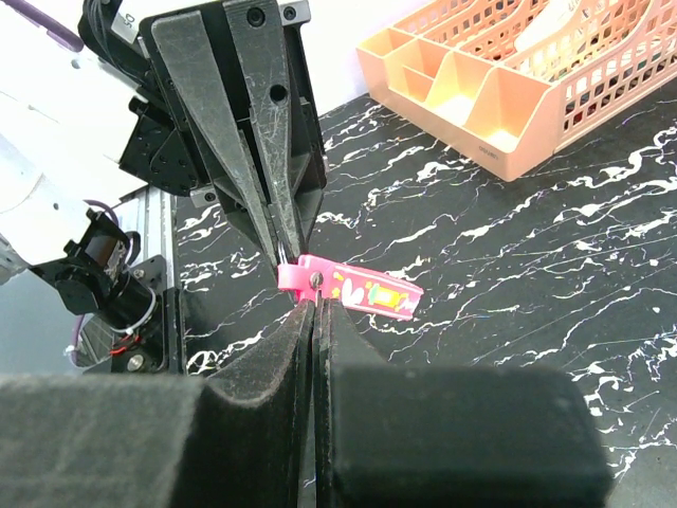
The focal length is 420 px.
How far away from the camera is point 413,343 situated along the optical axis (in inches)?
15.01

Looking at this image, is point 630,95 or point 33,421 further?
point 630,95

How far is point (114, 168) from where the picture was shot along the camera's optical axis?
0.699 m

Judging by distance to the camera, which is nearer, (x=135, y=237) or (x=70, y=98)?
(x=70, y=98)

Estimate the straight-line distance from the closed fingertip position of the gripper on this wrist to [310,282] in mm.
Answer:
14

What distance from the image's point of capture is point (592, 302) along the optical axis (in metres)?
0.352

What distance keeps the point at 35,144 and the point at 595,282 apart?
2.529 feet

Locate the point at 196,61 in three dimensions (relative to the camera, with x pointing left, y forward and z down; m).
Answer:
(0.061, 0.175, -0.083)

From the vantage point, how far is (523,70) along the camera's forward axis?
1.610ft

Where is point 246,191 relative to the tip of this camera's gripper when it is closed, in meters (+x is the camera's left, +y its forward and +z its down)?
(0.031, 0.025, -0.045)

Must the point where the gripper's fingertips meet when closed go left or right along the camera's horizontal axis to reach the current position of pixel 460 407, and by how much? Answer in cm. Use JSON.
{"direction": "right", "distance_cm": 1.8}

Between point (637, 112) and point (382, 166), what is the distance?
0.304 metres

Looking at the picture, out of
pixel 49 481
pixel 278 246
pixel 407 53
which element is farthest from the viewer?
pixel 407 53

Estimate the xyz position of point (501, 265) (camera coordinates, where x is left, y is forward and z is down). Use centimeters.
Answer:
(-15.9, 40.5, 0.7)

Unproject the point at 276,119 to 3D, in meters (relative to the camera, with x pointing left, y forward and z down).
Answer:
(0.027, 0.180, -0.060)

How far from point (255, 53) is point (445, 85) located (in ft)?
1.434

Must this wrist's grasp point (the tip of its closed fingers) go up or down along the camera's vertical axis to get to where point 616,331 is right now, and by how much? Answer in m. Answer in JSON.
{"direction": "down", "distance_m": 0.042}

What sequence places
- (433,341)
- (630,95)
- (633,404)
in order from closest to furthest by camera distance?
(633,404) → (433,341) → (630,95)

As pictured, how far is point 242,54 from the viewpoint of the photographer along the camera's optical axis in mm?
177

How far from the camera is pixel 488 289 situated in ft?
1.288

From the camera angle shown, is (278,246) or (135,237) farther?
(135,237)

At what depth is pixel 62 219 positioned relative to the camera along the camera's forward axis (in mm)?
396

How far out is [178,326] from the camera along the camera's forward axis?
1.611 feet

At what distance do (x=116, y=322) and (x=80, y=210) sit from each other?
0.139 meters

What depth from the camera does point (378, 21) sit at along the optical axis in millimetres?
665

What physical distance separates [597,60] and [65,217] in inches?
21.86

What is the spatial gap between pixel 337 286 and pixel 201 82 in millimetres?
105
